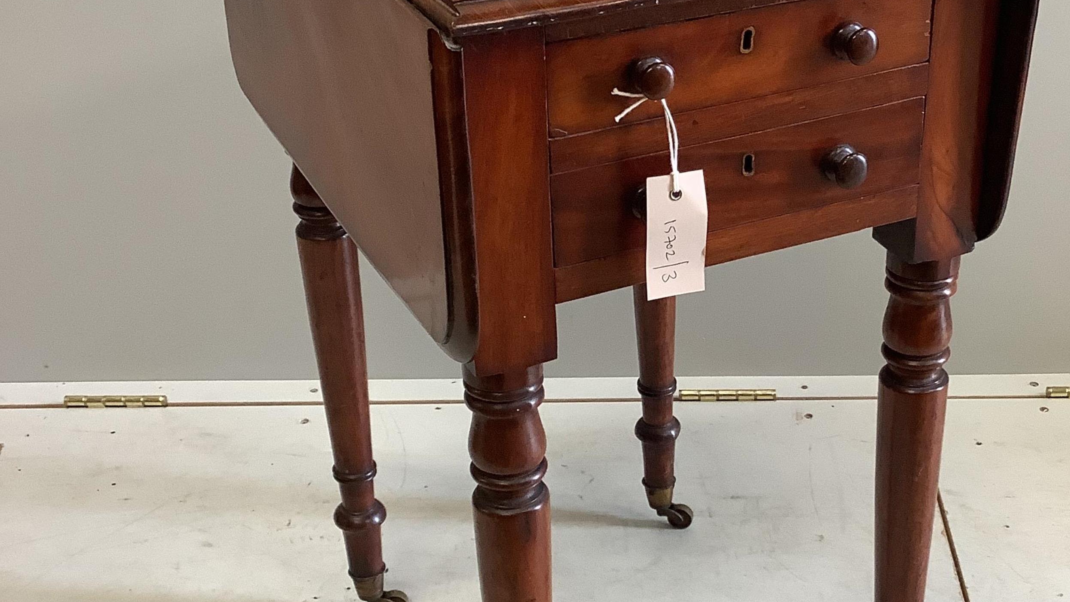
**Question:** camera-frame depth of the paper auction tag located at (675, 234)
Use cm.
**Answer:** ~172 cm

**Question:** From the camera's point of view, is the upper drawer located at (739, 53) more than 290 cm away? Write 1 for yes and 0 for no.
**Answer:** 0

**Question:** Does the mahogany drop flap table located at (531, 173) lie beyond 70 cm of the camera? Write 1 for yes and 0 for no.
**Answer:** 1

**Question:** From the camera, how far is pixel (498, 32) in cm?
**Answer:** ~159 cm

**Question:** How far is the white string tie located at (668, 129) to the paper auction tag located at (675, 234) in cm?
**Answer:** ~7 cm

